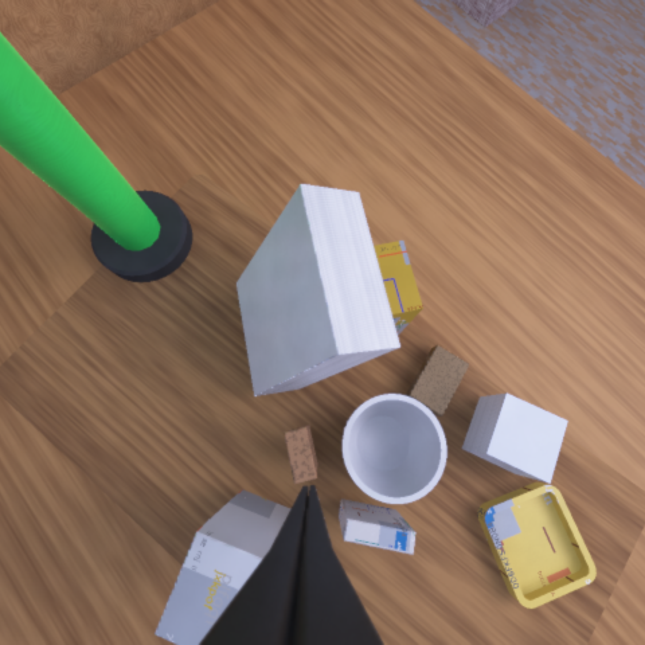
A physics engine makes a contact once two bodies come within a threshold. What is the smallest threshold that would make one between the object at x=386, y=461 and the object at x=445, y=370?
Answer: 1 centimetre
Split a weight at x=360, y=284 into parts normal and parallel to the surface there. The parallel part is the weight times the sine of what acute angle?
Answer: 27°
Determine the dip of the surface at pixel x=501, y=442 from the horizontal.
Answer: 0°
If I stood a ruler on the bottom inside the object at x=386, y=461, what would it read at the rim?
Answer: 5 centimetres
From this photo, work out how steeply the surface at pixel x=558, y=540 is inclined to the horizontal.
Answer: 0°
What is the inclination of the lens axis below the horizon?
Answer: 75°
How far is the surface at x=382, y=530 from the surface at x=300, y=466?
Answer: 7 centimetres
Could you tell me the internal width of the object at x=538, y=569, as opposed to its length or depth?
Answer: 6 centimetres
